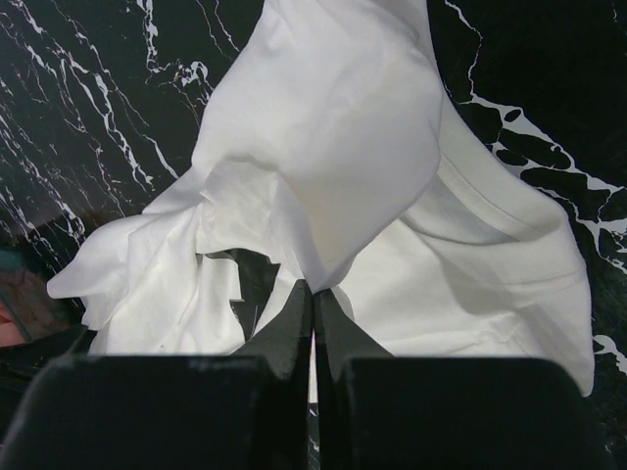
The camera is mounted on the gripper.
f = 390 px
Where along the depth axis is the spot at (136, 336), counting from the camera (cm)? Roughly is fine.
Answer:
Depth: 46cm.
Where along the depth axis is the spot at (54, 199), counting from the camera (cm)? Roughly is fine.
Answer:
Depth: 51cm.
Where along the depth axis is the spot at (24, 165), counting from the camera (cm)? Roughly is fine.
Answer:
Depth: 52cm.
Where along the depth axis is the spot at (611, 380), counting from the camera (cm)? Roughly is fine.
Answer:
Depth: 20cm.
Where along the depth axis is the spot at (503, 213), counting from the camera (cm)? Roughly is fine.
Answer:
Depth: 19cm.
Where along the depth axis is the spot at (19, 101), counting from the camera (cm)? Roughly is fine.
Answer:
Depth: 46cm.
